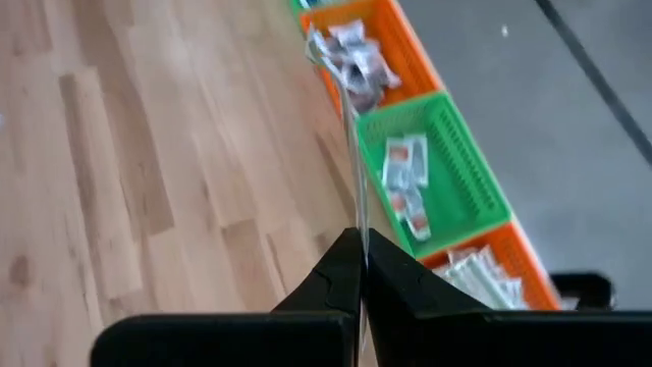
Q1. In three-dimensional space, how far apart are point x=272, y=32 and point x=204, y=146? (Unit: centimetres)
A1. 18.1

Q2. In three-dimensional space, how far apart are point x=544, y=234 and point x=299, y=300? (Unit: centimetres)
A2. 144.9

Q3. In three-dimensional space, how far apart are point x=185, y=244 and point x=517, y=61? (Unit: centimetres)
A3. 164.0

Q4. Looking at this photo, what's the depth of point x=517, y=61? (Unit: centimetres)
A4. 149.3

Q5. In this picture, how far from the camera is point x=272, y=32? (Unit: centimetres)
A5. 43.6

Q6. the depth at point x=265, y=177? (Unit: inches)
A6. 14.8

